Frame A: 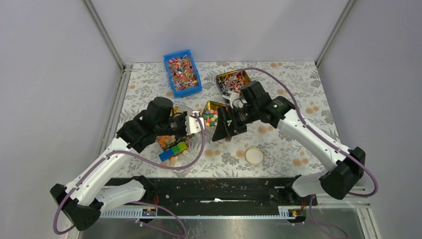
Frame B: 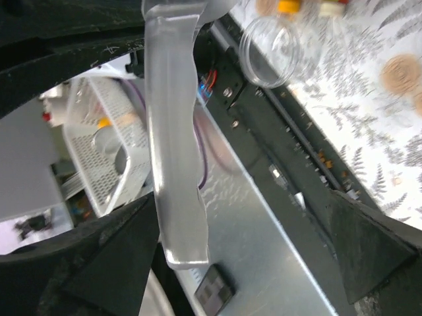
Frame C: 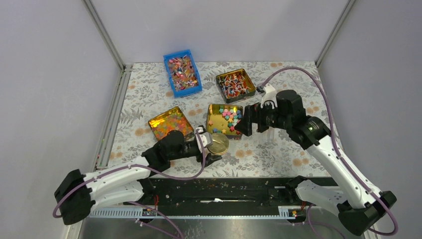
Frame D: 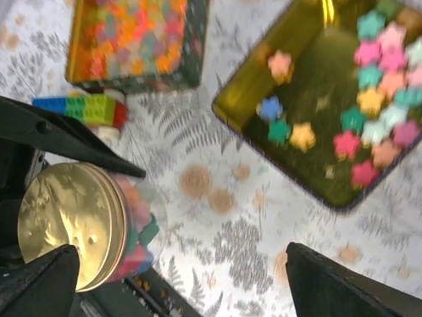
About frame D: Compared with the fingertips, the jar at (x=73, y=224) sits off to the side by 66 millimetres left.
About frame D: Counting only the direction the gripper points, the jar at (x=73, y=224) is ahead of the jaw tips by 53 millimetres.
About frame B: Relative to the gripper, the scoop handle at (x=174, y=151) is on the left.
